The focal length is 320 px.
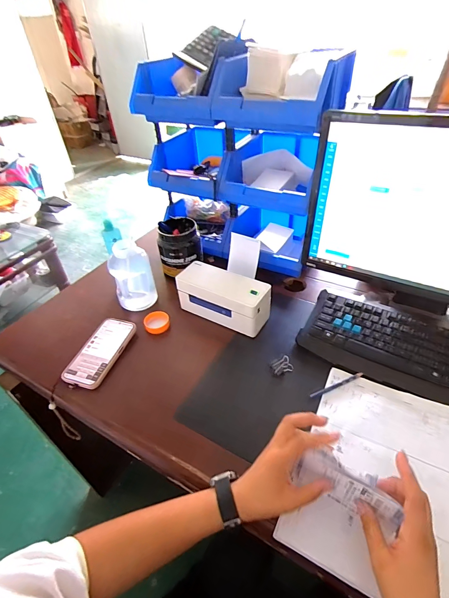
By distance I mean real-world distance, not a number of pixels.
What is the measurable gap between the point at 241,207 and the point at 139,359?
51.8 centimetres

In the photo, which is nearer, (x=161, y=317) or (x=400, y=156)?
(x=400, y=156)

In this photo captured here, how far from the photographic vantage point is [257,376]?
1.948 ft

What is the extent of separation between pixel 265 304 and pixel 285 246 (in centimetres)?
31.9

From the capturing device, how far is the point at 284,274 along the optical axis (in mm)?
842

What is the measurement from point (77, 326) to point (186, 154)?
0.587 meters

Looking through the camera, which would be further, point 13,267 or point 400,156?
point 13,267

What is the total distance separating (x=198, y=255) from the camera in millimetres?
849

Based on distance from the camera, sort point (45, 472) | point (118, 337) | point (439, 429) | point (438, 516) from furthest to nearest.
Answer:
point (45, 472) → point (118, 337) → point (439, 429) → point (438, 516)

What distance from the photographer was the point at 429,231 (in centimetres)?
59.0

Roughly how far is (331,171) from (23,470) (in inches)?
59.97

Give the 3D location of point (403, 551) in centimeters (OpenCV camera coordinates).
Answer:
(18.4, 25.9, 32.3)

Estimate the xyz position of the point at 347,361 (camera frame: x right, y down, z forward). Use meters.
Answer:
(0.232, 0.118, 0.594)

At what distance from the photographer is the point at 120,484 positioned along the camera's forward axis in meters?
1.218

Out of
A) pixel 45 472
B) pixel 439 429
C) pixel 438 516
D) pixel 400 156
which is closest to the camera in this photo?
pixel 438 516

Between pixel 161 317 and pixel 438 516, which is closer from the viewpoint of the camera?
pixel 438 516

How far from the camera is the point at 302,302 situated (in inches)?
29.93

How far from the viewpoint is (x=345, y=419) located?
523 millimetres

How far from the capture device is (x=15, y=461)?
127.9 cm

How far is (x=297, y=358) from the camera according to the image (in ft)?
1.985

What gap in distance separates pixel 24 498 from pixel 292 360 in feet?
4.275

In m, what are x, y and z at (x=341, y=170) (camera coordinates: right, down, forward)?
(0.218, -0.241, 0.590)

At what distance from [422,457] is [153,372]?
510mm
